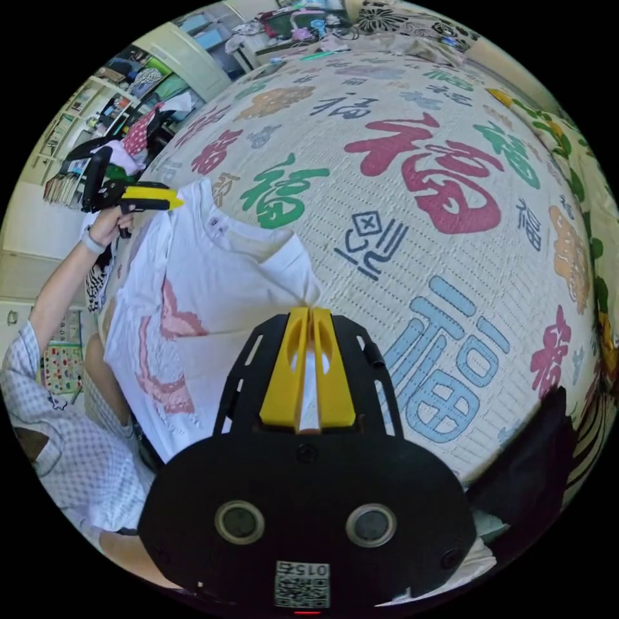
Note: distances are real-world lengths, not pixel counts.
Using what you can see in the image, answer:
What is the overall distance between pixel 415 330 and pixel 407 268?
5.5 cm

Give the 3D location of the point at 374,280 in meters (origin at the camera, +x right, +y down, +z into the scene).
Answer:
(0.057, -0.030, 0.155)

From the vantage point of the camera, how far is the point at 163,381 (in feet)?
0.784

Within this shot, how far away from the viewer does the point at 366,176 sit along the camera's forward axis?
156mm

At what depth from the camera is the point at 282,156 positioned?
18.7 centimetres

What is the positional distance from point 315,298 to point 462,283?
140 mm

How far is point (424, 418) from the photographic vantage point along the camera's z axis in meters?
0.137

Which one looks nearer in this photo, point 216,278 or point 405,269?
point 405,269

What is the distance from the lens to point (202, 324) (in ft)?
0.684

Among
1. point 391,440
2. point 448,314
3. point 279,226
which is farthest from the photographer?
point 279,226

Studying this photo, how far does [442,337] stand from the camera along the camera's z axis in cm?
13.5

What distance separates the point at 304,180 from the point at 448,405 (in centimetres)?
28.2

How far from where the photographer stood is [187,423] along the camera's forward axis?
0.223 meters

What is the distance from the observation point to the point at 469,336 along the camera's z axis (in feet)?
0.415

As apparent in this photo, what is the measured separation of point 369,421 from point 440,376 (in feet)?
0.409

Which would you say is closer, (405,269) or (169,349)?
(405,269)

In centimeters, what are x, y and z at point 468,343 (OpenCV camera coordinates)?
(14.4, 2.7, 12.7)

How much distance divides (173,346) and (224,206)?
0.712 feet

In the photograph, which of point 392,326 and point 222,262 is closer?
point 392,326

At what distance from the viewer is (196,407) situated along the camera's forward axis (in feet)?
0.703

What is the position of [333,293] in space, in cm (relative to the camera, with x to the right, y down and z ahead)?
(2.0, -1.9, 16.5)

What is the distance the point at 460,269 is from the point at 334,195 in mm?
146

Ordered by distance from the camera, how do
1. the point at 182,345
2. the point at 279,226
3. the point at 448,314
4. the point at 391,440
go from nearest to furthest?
the point at 391,440
the point at 448,314
the point at 279,226
the point at 182,345
